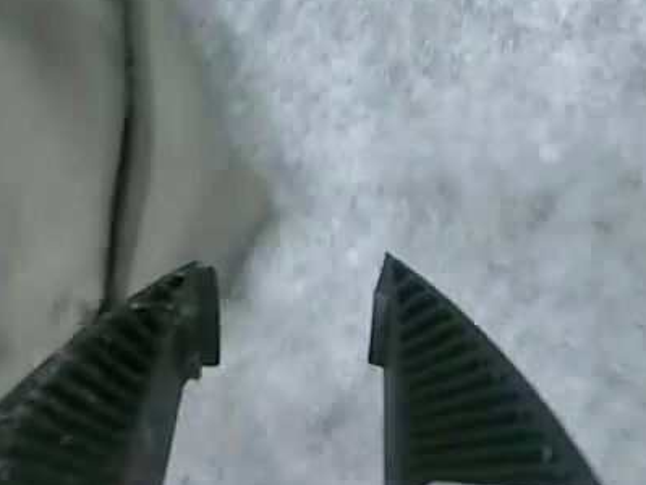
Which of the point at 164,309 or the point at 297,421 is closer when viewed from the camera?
the point at 164,309

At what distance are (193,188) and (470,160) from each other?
0.077 meters

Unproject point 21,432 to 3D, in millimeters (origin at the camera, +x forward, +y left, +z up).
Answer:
(90, 37, -23)

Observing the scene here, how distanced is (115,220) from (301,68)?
0.221 ft

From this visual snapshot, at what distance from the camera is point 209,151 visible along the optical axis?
198 mm

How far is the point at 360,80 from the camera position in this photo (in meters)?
0.194

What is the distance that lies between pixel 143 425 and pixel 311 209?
0.119 m

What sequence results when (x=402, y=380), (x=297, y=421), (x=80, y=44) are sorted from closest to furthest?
(x=402, y=380) → (x=80, y=44) → (x=297, y=421)

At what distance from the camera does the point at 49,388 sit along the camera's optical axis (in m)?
0.098

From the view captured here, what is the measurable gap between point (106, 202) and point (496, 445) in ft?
0.449

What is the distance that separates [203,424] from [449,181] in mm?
107

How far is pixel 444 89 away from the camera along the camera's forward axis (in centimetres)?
19.8

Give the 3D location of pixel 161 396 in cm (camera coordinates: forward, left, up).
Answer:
(10.6, 2.3, -2.2)

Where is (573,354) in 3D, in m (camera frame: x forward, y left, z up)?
(0.236, -0.077, -0.034)

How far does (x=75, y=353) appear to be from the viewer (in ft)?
0.345

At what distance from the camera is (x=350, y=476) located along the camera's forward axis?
24.7cm

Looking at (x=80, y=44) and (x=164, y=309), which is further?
(x=80, y=44)

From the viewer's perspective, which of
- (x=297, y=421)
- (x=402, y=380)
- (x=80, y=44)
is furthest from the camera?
(x=297, y=421)

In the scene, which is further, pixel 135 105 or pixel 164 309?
pixel 135 105

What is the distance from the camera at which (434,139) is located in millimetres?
203

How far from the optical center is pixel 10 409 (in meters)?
0.093

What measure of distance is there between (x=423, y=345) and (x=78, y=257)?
0.398 feet

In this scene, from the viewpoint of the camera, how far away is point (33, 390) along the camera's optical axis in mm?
97
